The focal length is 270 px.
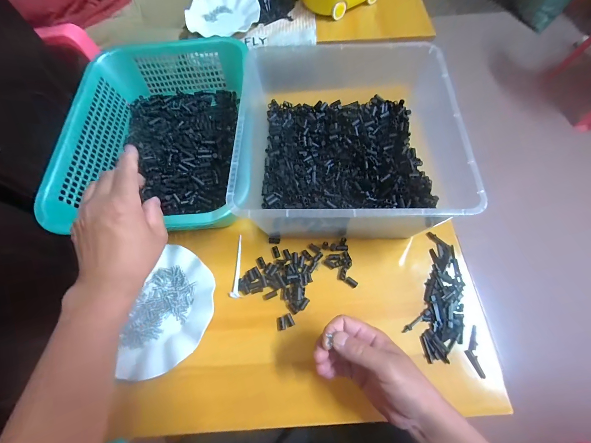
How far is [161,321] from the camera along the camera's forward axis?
39.4cm

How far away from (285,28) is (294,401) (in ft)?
2.557

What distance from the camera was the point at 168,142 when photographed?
1.640 feet

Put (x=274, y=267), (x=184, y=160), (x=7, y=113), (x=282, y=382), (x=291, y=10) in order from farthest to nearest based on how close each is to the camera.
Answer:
1. (x=291, y=10)
2. (x=7, y=113)
3. (x=184, y=160)
4. (x=274, y=267)
5. (x=282, y=382)

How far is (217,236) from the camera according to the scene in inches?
17.61

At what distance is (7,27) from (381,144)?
31.24 inches

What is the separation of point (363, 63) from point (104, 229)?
1.596ft

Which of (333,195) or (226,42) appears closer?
(333,195)

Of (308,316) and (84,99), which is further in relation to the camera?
(84,99)

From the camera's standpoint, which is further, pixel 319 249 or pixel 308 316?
pixel 319 249

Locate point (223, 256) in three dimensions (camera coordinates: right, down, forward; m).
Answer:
(-0.117, 0.057, 0.433)

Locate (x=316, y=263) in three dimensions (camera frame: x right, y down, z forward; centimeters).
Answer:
(3.3, 6.6, 42.2)

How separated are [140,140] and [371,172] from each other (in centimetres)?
44.3

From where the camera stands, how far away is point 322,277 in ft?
1.354

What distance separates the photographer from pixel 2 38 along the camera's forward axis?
0.540 m

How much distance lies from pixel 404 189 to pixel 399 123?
0.468ft

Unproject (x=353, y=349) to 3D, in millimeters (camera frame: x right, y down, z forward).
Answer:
(61, 133, 280)

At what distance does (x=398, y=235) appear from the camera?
17.64 inches

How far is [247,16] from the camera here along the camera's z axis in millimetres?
681

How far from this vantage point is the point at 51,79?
641mm

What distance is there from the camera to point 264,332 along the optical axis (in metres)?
0.387

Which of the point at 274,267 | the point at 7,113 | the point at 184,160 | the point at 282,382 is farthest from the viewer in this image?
the point at 7,113

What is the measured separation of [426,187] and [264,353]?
0.331 metres
